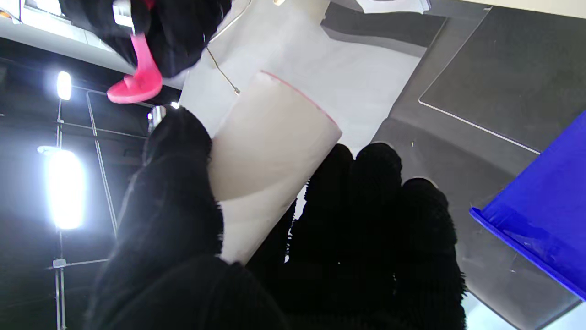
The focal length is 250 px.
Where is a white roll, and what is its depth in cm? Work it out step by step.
Position in the image: (277, 136)
Opposite edges: (213, 139), (294, 199)
Size in the image = √((294 - 213)² + (199 - 139)²) = 101 px
Real size ≈ 3.8 cm
Distance = focal length · real size / size in the image = 250 · 3.8 / 101 = 9.4 cm
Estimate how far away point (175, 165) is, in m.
0.074
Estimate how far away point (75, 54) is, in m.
4.731
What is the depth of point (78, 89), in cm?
471.9
